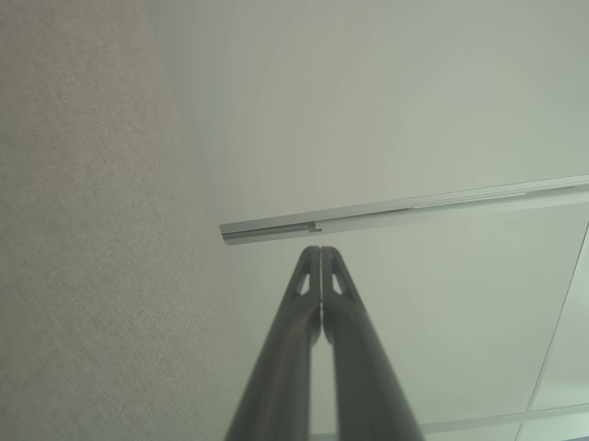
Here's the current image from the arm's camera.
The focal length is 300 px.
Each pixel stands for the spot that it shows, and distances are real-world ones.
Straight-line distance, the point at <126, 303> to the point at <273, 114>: 0.428 m.
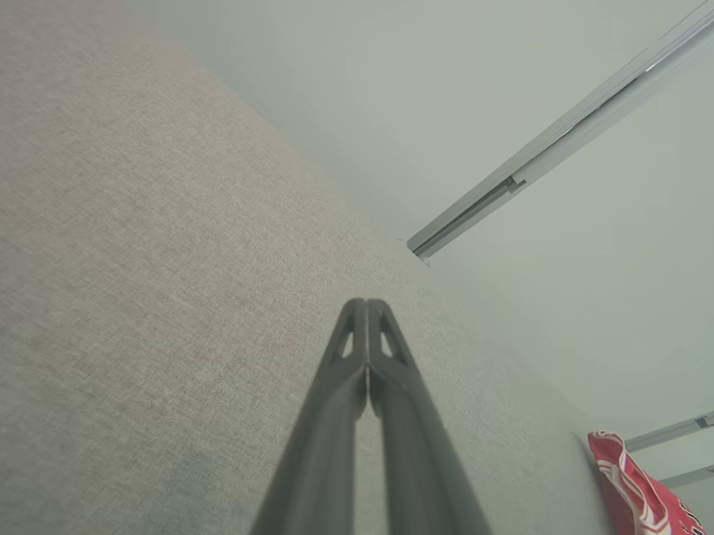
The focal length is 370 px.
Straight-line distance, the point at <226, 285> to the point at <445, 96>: 0.530 m.
